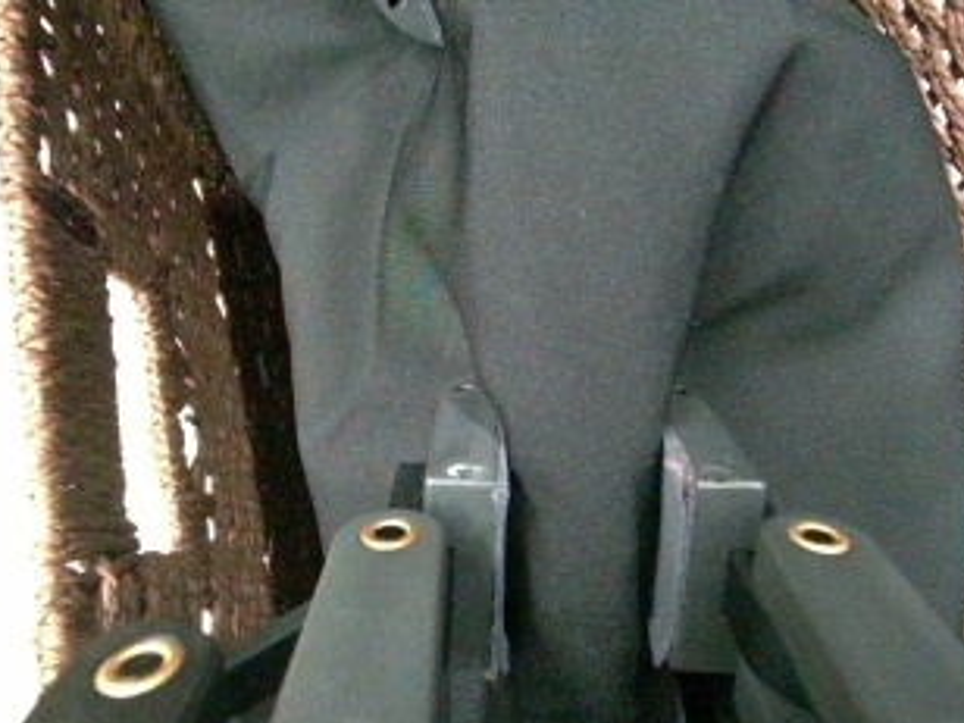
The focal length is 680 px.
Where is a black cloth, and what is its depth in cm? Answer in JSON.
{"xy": [605, 205], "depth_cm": 7.5}
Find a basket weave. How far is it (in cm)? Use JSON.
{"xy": [126, 208], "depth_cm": 19.4}
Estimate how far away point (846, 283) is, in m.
0.10
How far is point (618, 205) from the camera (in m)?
0.07
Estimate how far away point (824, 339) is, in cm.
10.1
